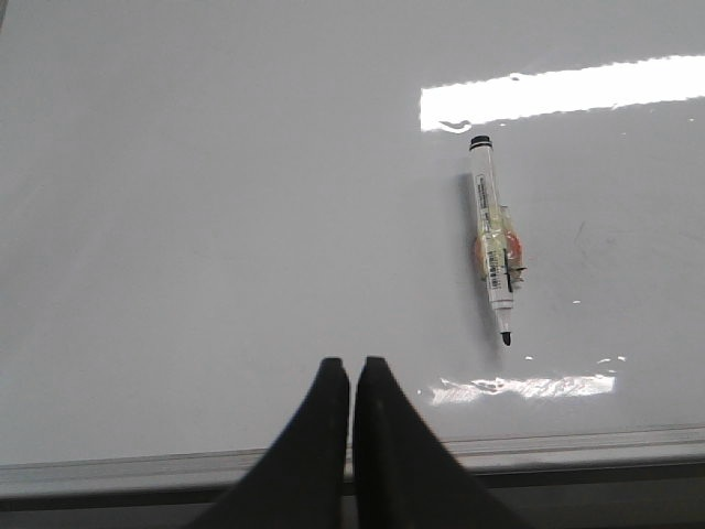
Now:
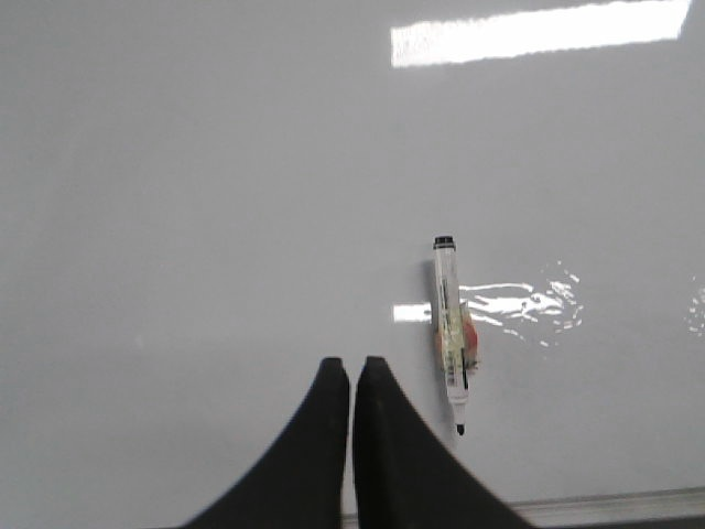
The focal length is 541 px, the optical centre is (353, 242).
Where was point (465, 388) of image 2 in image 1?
[510, 292]
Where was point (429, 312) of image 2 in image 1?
[466, 225]
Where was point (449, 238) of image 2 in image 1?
[486, 137]
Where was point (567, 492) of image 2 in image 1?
[637, 420]
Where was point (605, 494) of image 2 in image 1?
[682, 423]
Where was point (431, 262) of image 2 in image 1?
[467, 174]
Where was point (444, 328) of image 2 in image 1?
[484, 230]
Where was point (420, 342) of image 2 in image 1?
[456, 256]
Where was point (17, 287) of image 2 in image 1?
[42, 204]
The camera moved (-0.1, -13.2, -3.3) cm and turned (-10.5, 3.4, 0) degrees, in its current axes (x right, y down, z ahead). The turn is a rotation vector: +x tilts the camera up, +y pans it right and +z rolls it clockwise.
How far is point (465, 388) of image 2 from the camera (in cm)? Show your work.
In image 1: (510, 292)
Lens distortion: small
With the camera's turn undone = (510, 292) rotated by (10.5, -3.4, 0) degrees = (476, 193)
Shift in y = 193 − 388 = -195 px
Pixels from centre = 193 − 242 = -49 px
Depth = (focal length × move down − pixels from centre × move ahead) / shift = (541 × (-13.2) − (-49) × (-3.3)) / (-195) = (-7141.2 − 161.7) / (-195) = -7302.9 / (-195) = 37.5 cm
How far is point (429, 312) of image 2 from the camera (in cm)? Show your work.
In image 1: (466, 225)
Lens distortion: small
With the camera's turn undone = (466, 225) rotated by (10.5, -3.4, 0) degrees = (435, 125)
Shift in y = 125 − 312 = -187 px
Pixels from centre = 125 − 242 = -117 px
Depth = (focal length × move down − pixels from centre × move ahead) / shift = (541 × (-13.2) − (-117) × (-3.3)) / (-187) = (-7141.2 − 386.1) / (-187) = -7527.3 / (-187) = 40.3 cm
